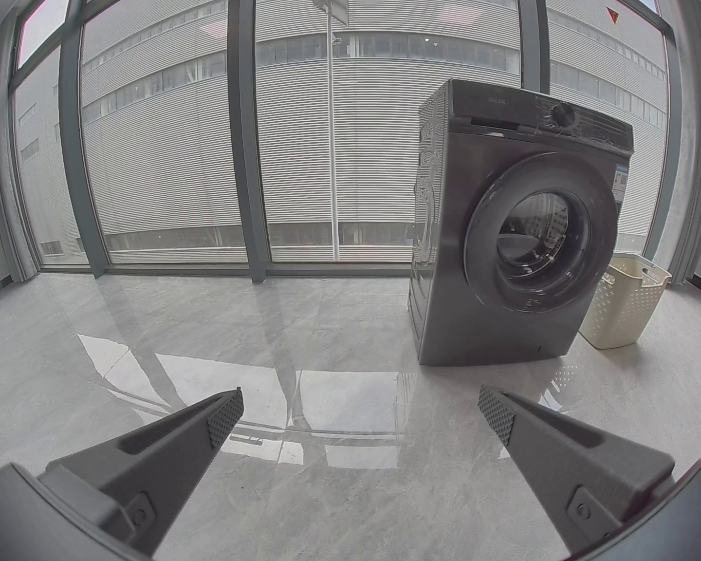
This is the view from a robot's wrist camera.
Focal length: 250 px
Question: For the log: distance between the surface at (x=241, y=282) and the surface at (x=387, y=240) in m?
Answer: about 0.88 metres

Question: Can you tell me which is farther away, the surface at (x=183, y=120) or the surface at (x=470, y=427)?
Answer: the surface at (x=183, y=120)

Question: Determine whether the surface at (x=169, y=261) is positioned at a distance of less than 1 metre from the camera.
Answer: no

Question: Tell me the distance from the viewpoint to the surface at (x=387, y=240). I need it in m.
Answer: about 1.41 metres

